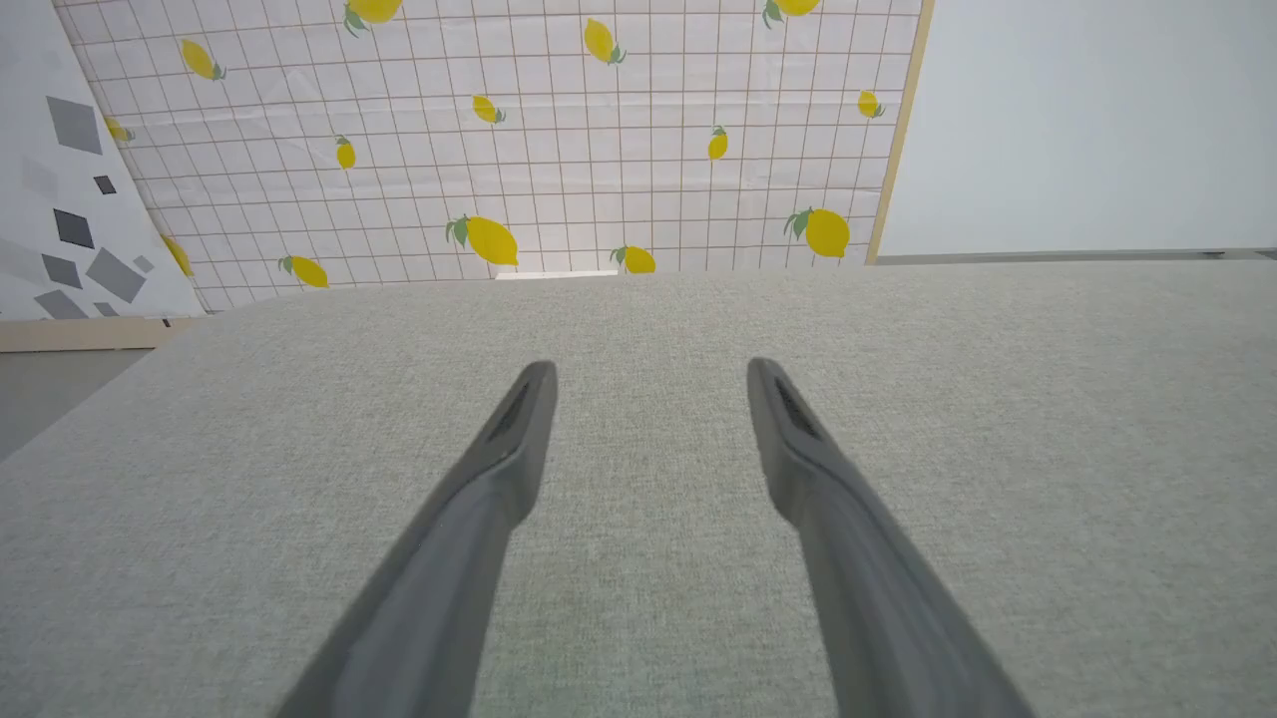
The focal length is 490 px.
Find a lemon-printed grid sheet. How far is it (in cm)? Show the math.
Position in the image: (559, 150)
Endpoints: (121, 154), (889, 154)
Apparent size = 889 - 121 = 768 px
True size ≈ 126.2 cm
Distance = focal length · true size / apparent size = 490 · 126.2 / 768 = 80.5 cm
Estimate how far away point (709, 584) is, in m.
0.16
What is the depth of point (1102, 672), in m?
0.13
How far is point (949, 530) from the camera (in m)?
0.17
